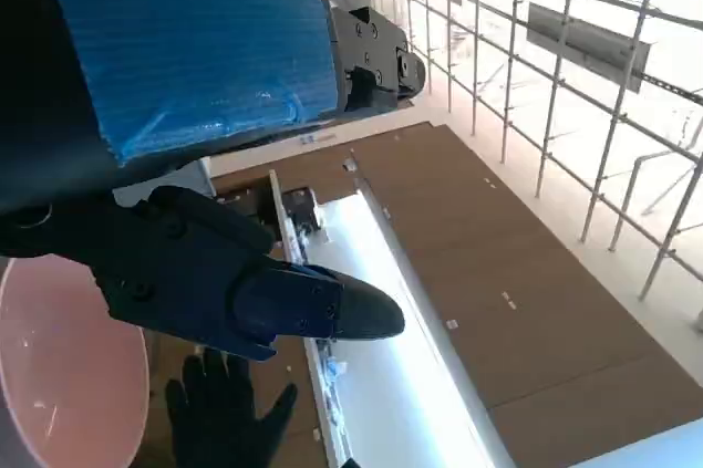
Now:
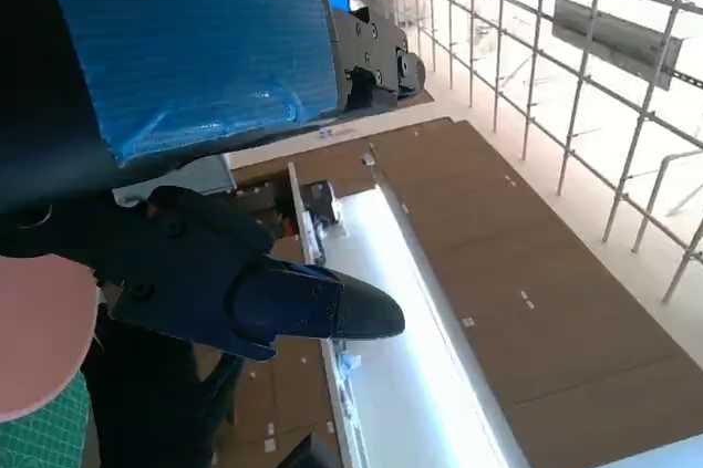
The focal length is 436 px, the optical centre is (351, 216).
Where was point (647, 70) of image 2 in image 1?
[618, 73]
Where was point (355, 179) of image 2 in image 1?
[337, 185]
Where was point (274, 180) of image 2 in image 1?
[255, 187]
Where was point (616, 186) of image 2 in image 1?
[592, 187]
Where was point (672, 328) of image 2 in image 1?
[649, 324]
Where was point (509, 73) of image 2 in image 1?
[487, 78]
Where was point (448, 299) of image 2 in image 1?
[432, 302]
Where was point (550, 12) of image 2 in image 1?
[525, 18]
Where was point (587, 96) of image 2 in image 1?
[562, 100]
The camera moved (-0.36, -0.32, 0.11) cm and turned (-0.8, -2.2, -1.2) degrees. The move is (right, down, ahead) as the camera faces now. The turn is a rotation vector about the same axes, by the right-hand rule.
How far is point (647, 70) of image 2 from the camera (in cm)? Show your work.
Match in image 1: (618, 73)
Lens distortion: small
Corrected for the turn = (618, 73) rotated by (0.8, 2.2, 1.2) degrees = (646, 69)
Parallax in x = 646 - 647 = -1 px, too small to triangulate
Depth: about 244.3 cm
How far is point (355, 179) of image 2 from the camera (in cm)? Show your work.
Match in image 1: (337, 185)
Lens distortion: small
Corrected for the turn = (337, 185) rotated by (0.8, 2.2, 1.2) degrees = (354, 179)
Parallax in x = 354 - 355 = -1 px, too small to triangulate
Depth: about 318.0 cm
